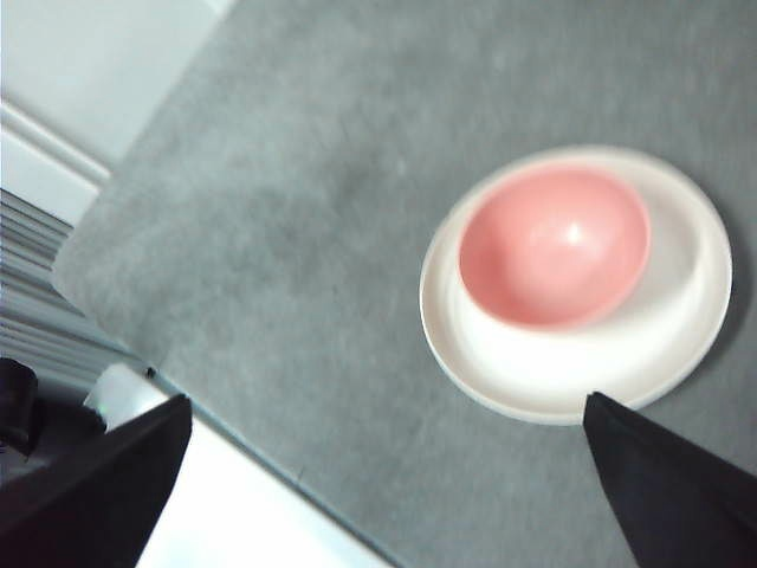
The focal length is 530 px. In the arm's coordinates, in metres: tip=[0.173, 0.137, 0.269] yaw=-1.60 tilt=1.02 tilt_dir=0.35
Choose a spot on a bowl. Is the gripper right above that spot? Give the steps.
Bowl: at (554, 241)
Spot straight below the gripper: (609, 530)
Error right in the image ≈ 0.001 m
Error up in the image ≈ 0.196 m
Image right, in the arm's axes = (cos(yaw), sin(yaw)) = (cos(-1.60), sin(-1.60)) = (-0.029, -1.000)
Image up, in the arm's axes = (-sin(yaw), cos(yaw)) = (1.000, -0.029)
Move = error right × image right + error up × image up = 0.001 × (-0.029, -1.000) + 0.196 × (1.000, -0.029) = (0.196, -0.007) m
Goal = tip + move = (0.173, 0.137) + (0.196, -0.007) = (0.369, 0.130) m
Length of the move = √(0.196² + (-0.007)²) = 0.196 m
Lined up (within 0.02 m)? 0.196 ≥ 0.02, so no
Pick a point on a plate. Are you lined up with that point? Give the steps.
Plate: at (569, 369)
Spot straight below the gripper: (609, 530)
Error right in the image ≈ -0.004 m
Error up in the image ≈ 0.096 m
Image right, in the arm's axes = (cos(yaw), sin(yaw)) = (cos(-1.60), sin(-1.60)) = (-0.029, -1.000)
Image up, in the arm's axes = (-sin(yaw), cos(yaw)) = (1.000, -0.029)
Move = error right × image right + error up × image up = -0.004 × (-0.029, -1.000) + 0.096 × (1.000, -0.029) = (0.096, 0.001) m
Goal = tip + move = (0.173, 0.137) + (0.096, 0.001) = (0.269, 0.138) m
Length of the move = √(0.096² + 0.001²) = 0.096 m
Lined up (within 0.02 m)? 0.096 ≥ 0.02, so no
